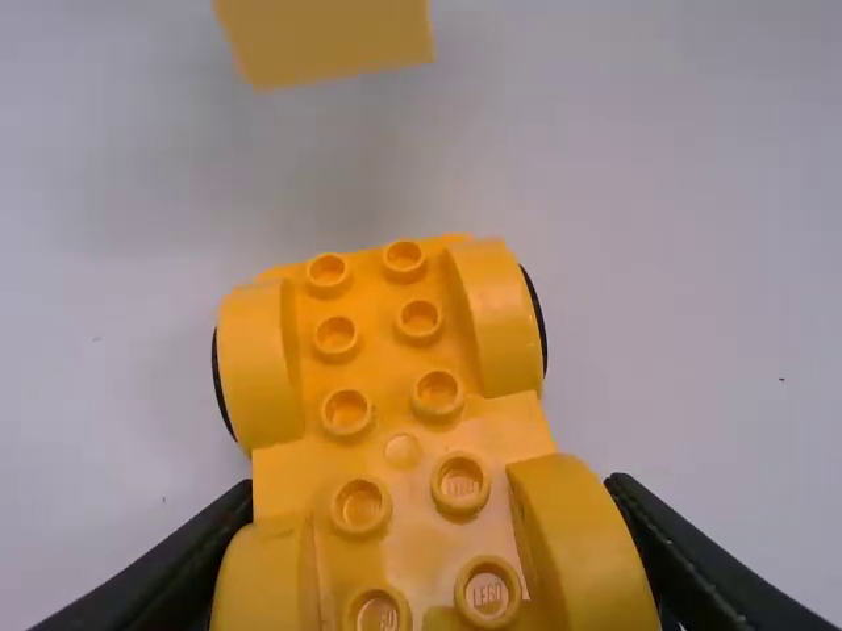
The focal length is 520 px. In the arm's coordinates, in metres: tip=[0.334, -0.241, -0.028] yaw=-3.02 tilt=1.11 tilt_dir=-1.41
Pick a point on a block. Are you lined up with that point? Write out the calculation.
Block: pixel (330, 37)
Going straight down, the gripper lands at: (434, 506)
Error right in the picture ≈ -0.011 m
Error up in the picture ≈ 0.058 m
Picture right, in the arm's axes = (cos(yaw), sin(yaw)) = (cos(-3.02), sin(-3.02)) = (-0.993, -0.121)
Picture up, in the arm's axes = (-sin(yaw), cos(yaw)) = (0.121, -0.993)
Move = error right * picture right + error up * picture up = -0.011 * (-0.993, -0.121) + 0.058 * (0.121, -0.993) = (0.018, -0.056) m
Goal = tip + move = (0.334, -0.241) + (0.018, -0.056) = (0.352, -0.297) m
Length of the move = sqrt(0.018^2 + (-0.056)^2) = 0.059 m
Lined up (within 0.02 m)? 0.059 >= 0.02, so no
